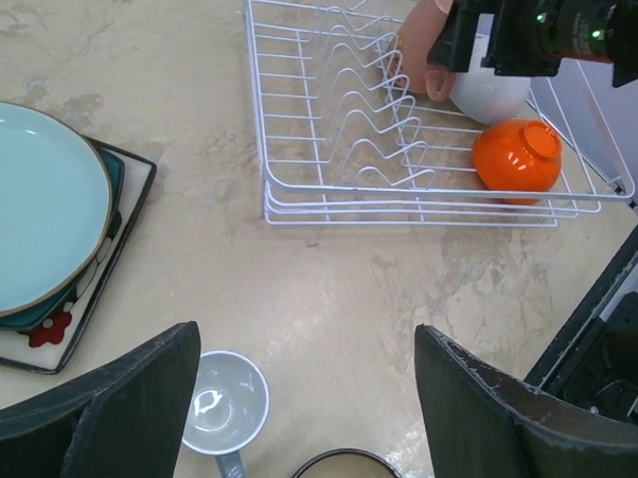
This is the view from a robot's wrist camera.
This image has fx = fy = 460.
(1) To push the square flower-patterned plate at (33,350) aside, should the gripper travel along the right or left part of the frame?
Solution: left
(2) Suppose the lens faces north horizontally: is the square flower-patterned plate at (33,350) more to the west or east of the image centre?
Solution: west
